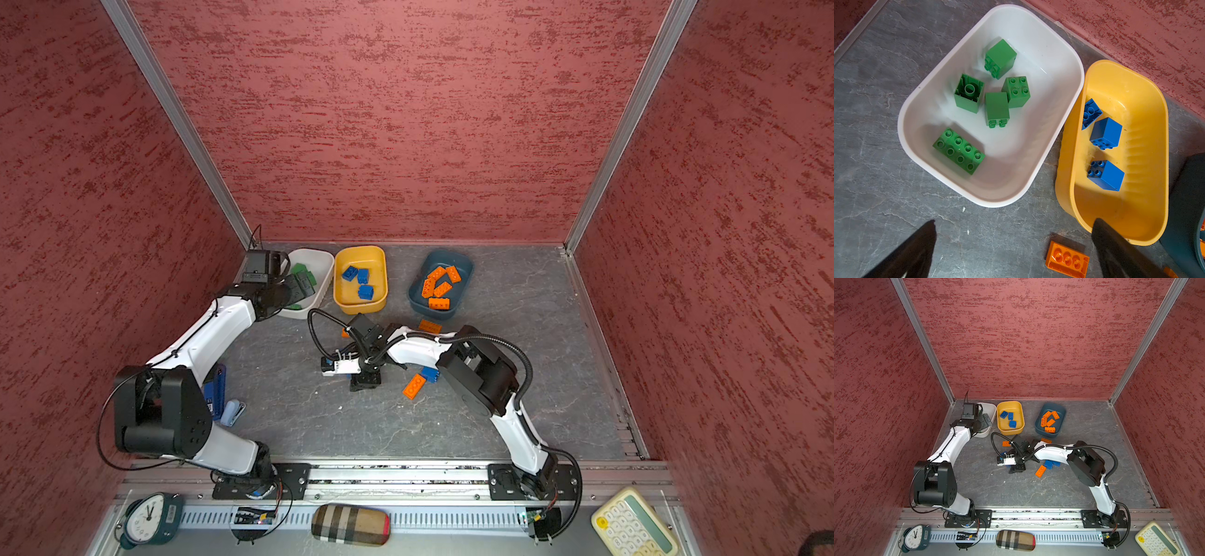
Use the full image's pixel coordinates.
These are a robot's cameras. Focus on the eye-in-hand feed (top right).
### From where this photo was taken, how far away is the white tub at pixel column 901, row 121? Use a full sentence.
The depth at the white tub at pixel column 901, row 121 is 16.1cm.

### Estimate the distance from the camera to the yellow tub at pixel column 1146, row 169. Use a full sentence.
The distance between the lens and the yellow tub at pixel column 1146, row 169 is 27.7cm.

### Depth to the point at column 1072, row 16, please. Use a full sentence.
The point at column 1072, row 16 is at a depth of 33.6cm.

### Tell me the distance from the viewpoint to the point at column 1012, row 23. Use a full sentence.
The range from the camera to the point at column 1012, row 23 is 24.3cm.

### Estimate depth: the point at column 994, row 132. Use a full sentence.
The point at column 994, row 132 sits 25.1cm from the camera.

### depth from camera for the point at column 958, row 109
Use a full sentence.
The distance between the lens and the point at column 958, row 109 is 24.1cm.

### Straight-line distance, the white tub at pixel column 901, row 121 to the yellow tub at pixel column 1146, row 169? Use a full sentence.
The distance separating the white tub at pixel column 901, row 121 and the yellow tub at pixel column 1146, row 169 is roughly 36.4cm.

